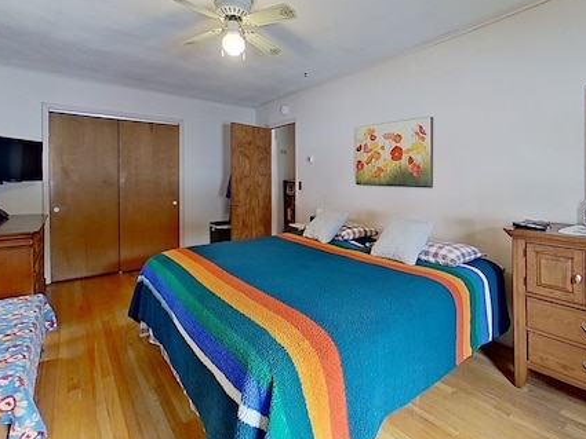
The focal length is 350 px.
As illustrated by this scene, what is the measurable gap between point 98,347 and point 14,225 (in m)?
1.31

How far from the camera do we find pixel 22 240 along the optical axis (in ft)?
8.75

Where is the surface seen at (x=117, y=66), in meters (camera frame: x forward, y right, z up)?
(3.73, -1.80, 1.59)

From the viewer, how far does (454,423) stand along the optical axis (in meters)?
1.80

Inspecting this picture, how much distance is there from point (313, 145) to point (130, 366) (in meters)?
3.07

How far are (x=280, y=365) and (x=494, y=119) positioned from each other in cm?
242

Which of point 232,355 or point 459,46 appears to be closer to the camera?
point 232,355

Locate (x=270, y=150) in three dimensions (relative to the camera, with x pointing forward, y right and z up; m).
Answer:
(5.16, -0.30, 1.02)

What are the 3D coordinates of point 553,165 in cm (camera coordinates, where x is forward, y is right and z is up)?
(224, 177, 36)

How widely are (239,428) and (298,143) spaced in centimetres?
389

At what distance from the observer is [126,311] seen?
3489mm

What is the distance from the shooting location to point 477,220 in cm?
272

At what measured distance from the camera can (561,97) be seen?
7.15 feet

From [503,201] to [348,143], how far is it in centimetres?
181

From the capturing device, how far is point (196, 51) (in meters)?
3.24

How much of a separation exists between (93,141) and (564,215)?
4928 mm

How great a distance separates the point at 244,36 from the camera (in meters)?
2.48

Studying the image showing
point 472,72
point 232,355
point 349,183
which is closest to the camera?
point 232,355

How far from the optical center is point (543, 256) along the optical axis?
6.32 ft

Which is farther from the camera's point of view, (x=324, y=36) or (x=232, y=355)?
(x=324, y=36)

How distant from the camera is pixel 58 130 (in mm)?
4286

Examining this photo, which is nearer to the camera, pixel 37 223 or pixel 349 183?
pixel 37 223

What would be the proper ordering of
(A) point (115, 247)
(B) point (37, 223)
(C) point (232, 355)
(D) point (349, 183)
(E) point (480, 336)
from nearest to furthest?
(C) point (232, 355) → (E) point (480, 336) → (B) point (37, 223) → (D) point (349, 183) → (A) point (115, 247)
